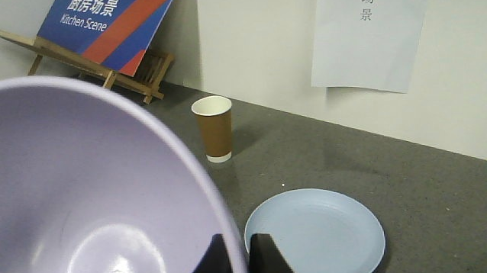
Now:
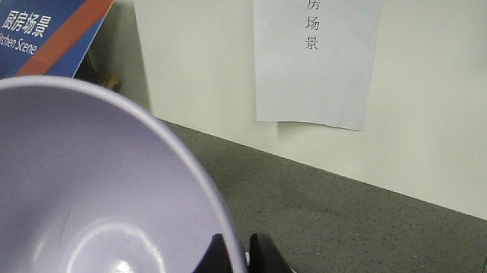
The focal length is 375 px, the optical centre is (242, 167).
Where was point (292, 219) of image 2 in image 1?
[345, 168]
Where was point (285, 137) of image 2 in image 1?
[332, 102]
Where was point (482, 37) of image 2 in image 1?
out of view
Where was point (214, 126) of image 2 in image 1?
[263, 96]
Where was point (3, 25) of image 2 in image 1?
[68, 7]
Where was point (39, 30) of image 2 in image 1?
[107, 10]
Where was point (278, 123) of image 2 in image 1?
[327, 90]
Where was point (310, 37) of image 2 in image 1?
[365, 10]
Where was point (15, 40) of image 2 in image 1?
[83, 20]
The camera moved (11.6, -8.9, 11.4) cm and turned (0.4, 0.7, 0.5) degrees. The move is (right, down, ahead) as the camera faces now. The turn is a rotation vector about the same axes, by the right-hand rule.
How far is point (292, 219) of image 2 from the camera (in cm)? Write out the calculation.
Match in image 1: (345, 168)
Lens distortion: small
With the camera's turn undone = (345, 168) rotated by (-0.4, -0.7, -0.5) degrees = (340, 170)
Parallax in y = 170 - 219 = -49 px
Pixels from centre = 170 - 167 = 3 px
Depth = (focal length * move down - pixels from centre * move ahead) / parallax = (375 * (-8.9) - 3 * 11.4) / (-49) = (-3337.5 - 34.2) / (-49) = -3371.7 / (-49) = 68.8 cm
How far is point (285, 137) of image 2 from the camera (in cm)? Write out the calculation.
Match in image 1: (332, 102)
Lens distortion: small
With the camera's turn undone = (332, 102) rotated by (-0.4, -0.7, -0.5) degrees = (327, 104)
Parallax in x = 327 - 285 = 42 px
Pixels from centre = 327 - 242 = 85 px
Depth = (focal length * move right - pixels from centre * move ahead) / parallax = (375 * 11.6 - 85 * 11.4) / 42 = (4350 - 969) / 42 = 3381 / 42 = 80.5 cm
